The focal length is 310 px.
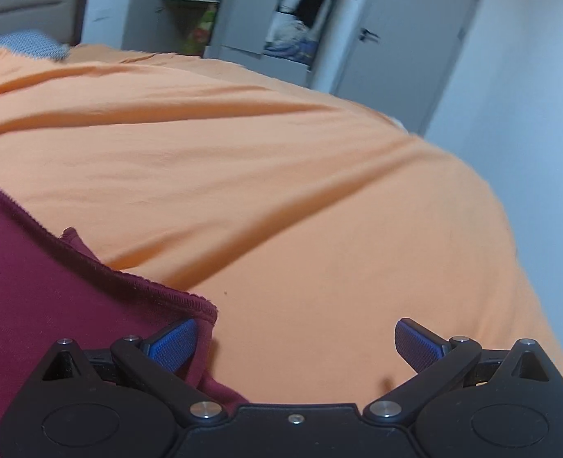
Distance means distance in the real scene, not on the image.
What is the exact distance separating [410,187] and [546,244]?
1.36 metres

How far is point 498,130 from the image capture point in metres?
1.81

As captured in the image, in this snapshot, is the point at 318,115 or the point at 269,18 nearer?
the point at 318,115

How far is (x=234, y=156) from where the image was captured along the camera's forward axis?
34.2 centimetres

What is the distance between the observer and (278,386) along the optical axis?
14.0 centimetres

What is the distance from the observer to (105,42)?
197.8 centimetres

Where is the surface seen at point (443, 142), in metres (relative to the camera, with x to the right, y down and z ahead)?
(1.485, -0.820, 2.473)

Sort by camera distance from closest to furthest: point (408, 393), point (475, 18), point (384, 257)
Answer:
point (408, 393), point (384, 257), point (475, 18)

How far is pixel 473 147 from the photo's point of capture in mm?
2189

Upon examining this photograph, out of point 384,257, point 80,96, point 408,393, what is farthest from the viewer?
point 80,96

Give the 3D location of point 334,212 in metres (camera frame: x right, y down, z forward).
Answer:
(0.050, -0.016, 0.288)

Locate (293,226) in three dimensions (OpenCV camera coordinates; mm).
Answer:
(11, -2, 261)

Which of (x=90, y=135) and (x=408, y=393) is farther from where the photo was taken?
(x=90, y=135)

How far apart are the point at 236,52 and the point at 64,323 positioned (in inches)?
112.11

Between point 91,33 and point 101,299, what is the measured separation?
2.76 m

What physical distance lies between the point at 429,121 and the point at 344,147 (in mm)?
2504

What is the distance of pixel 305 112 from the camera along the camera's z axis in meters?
0.51

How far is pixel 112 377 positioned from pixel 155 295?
0.07 meters

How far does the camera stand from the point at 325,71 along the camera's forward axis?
239.5cm

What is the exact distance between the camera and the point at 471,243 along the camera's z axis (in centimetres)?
29.7

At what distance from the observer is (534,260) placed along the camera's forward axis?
116.8 cm

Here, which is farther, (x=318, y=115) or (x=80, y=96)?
(x=318, y=115)

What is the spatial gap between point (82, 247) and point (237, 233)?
0.378ft
